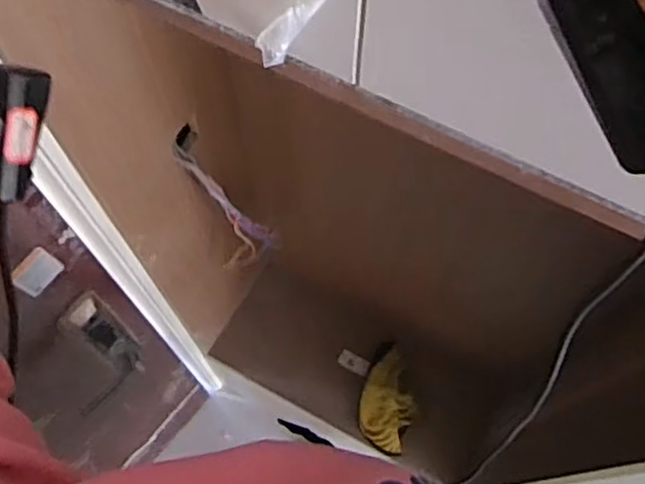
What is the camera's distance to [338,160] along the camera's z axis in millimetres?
1437

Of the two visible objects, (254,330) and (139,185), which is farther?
(254,330)

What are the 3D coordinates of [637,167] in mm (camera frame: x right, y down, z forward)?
(109, -26, 234)

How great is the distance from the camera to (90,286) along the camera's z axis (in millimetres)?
1093

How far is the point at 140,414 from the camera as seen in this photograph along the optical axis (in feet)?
5.576

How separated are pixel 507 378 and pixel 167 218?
2.653 ft

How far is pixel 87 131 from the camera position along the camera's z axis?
32.29 inches

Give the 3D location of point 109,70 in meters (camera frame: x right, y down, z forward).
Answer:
(-0.252, -0.203, 0.797)

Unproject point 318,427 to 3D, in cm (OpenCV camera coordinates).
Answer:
(-1.1, 50.0, 181.2)

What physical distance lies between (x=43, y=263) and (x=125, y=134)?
219 millimetres

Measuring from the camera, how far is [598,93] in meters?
0.228

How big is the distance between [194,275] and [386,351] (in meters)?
0.600

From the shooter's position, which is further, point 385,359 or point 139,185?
point 385,359

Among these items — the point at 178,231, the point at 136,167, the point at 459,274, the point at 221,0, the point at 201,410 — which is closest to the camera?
the point at 221,0

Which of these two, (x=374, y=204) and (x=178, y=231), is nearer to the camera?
(x=178, y=231)

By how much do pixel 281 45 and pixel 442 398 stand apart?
136.0 centimetres

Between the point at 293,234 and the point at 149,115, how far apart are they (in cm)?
75.0

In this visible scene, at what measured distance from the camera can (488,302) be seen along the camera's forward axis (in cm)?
140.9

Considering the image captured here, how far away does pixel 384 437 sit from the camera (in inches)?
66.66

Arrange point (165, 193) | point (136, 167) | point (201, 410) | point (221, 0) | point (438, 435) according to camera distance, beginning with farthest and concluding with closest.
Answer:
point (201, 410) → point (438, 435) → point (165, 193) → point (136, 167) → point (221, 0)

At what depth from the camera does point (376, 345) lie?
1.803 meters

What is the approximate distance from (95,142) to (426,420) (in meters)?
1.130

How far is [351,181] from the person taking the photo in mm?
1443
